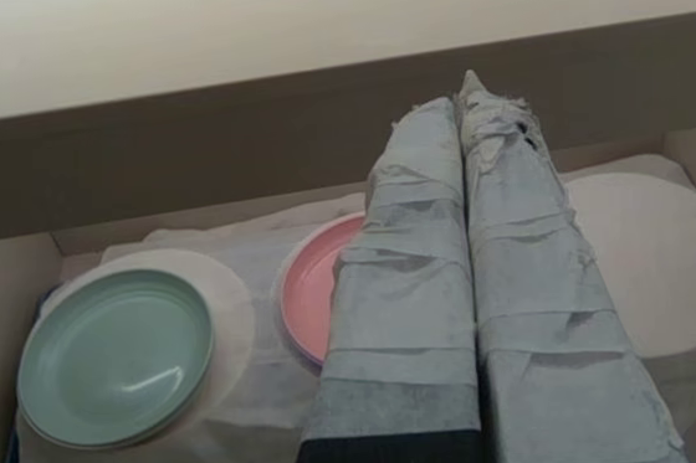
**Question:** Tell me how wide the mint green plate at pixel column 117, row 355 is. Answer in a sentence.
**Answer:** Measured across, the mint green plate at pixel column 117, row 355 comes to 186 millimeters.

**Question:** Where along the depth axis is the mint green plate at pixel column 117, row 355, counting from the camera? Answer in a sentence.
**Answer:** From the lens, the mint green plate at pixel column 117, row 355 is about 785 millimeters away.

